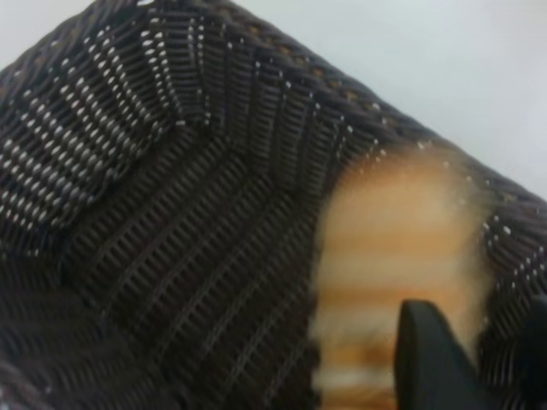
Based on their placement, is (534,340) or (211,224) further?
(211,224)

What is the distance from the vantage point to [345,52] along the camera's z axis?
384 millimetres

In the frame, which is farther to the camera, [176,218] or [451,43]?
[451,43]

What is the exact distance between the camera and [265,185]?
1.089 ft

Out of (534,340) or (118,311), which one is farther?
(118,311)

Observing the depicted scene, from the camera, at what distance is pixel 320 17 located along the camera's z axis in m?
0.40

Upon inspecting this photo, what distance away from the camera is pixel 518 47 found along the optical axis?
0.38 metres

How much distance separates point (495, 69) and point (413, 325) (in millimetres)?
320

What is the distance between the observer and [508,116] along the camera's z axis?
358 millimetres

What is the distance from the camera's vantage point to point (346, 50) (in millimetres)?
384

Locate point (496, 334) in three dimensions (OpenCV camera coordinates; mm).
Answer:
(126, 69, 290)

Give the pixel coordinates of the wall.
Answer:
(256, 112)

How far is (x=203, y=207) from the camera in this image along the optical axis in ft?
1.07

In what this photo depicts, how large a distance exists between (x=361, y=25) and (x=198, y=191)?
0.18 m

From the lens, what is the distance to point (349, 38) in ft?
1.27

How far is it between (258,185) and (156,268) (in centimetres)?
8.1

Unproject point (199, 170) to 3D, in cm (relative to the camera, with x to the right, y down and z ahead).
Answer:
(-4.5, -2.5, 33.8)

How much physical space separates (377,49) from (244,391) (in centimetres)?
25.6
